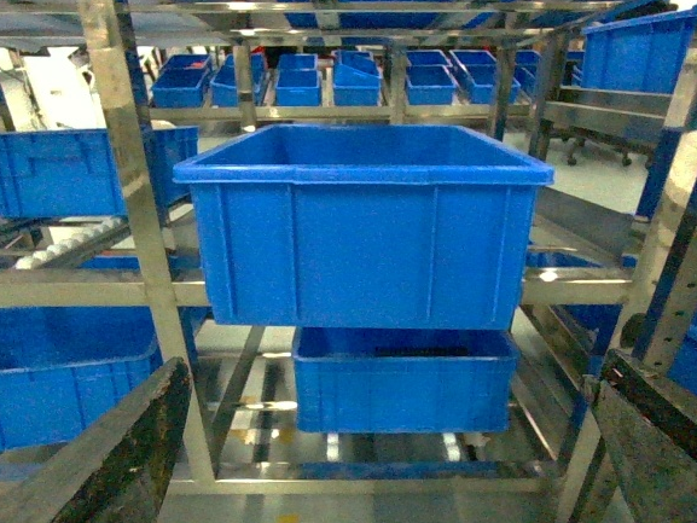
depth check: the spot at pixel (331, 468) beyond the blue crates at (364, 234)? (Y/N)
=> Y
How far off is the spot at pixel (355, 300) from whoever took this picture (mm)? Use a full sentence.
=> The distance from the camera to the spot at pixel (355, 300) is 495 millimetres.
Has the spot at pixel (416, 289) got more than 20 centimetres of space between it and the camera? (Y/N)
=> Y
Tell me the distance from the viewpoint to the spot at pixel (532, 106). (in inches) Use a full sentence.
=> Along the camera's viewing axis, the spot at pixel (532, 106) is 47.6 inches out.
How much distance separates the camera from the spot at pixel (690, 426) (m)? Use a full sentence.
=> The z-distance from the camera to the spot at pixel (690, 426) is 0.076 metres.
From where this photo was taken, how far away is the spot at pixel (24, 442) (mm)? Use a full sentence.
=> The range from the camera to the spot at pixel (24, 442) is 908 millimetres.
